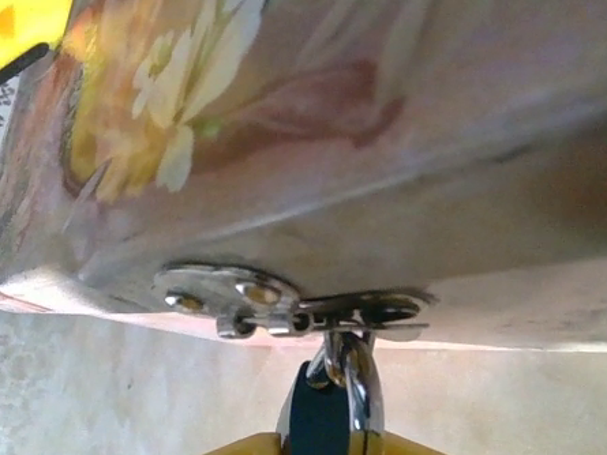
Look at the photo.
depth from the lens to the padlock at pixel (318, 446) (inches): 3.2
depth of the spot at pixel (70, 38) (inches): 5.0
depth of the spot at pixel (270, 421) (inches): 6.4
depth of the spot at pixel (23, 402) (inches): 14.3
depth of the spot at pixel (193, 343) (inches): 8.4
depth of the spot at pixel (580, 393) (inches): 3.8
